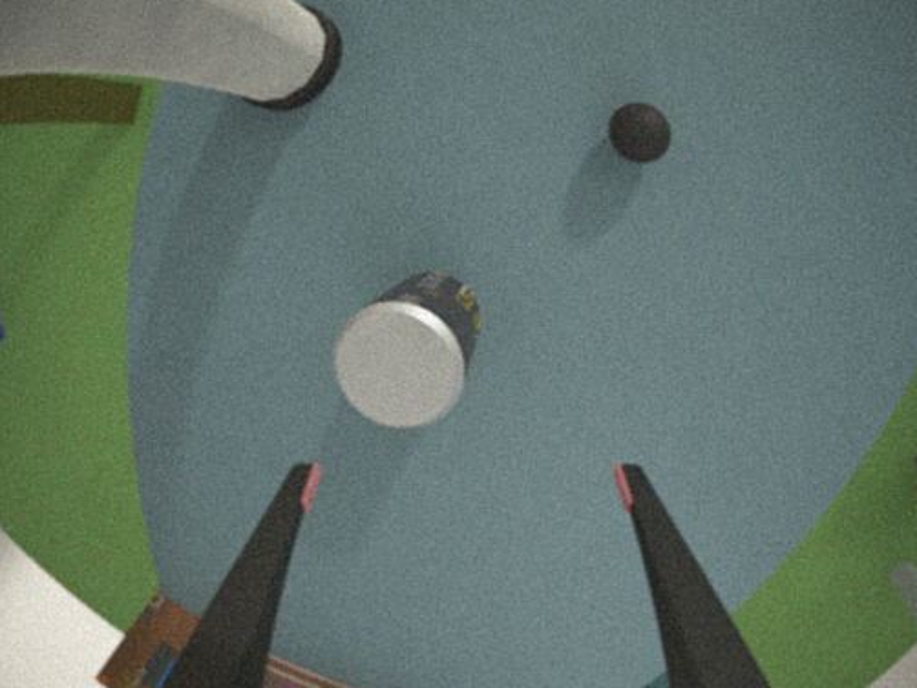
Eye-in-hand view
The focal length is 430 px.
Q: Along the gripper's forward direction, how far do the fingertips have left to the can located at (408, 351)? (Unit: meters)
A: 0.106
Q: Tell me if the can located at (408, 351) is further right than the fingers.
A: no
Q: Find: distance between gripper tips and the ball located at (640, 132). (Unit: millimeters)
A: 230
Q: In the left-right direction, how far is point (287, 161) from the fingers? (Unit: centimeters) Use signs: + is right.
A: -14.0
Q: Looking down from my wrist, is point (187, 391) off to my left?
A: yes
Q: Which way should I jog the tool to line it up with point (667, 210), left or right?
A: right
